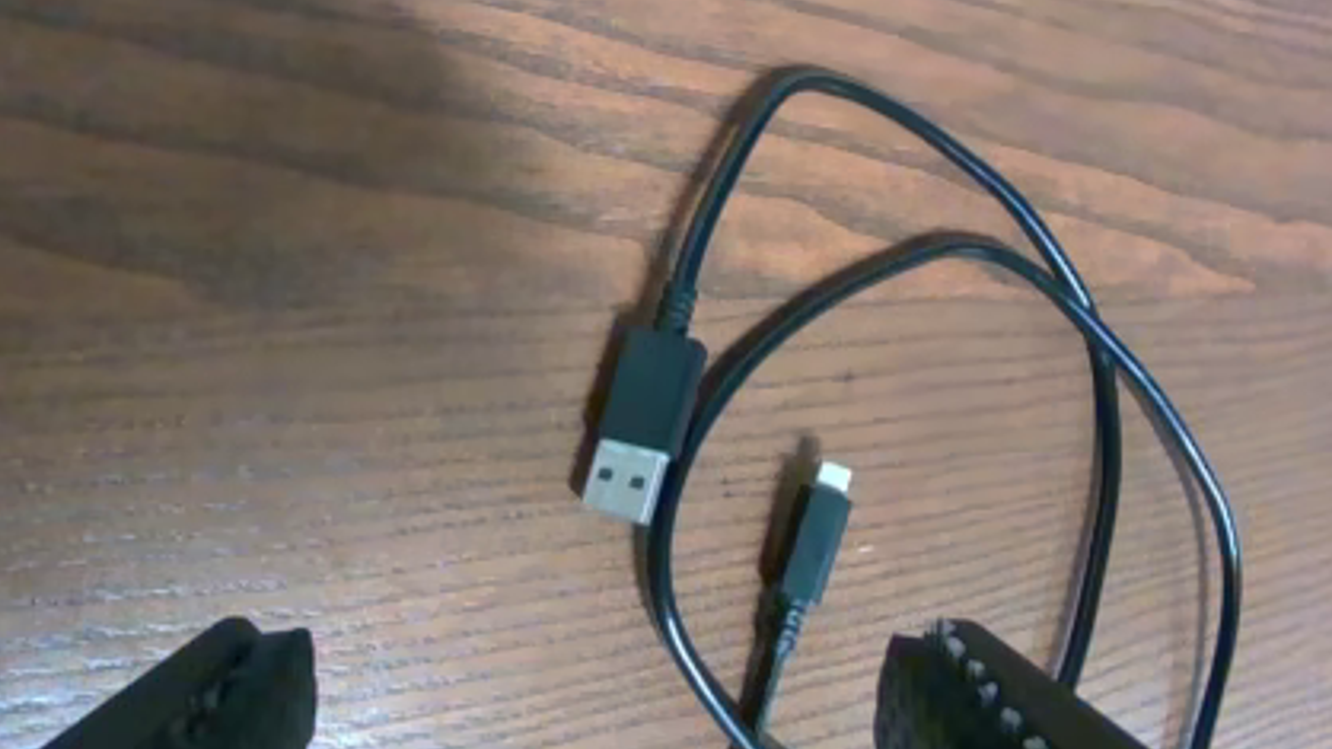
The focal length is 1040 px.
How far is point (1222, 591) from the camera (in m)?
0.278
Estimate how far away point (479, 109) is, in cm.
18.1
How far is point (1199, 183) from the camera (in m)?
0.293
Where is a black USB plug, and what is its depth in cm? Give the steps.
Location: (651, 390)
Endpoints: (611, 515), (671, 333)
Size in the image = sqrt((671 - 611)^2 + (515 - 333)^2) = 192 px
Real size: about 3.4 cm
Depth = focal length * real size / size in the image = 1040 * 3.4 / 192 = 18.4 cm
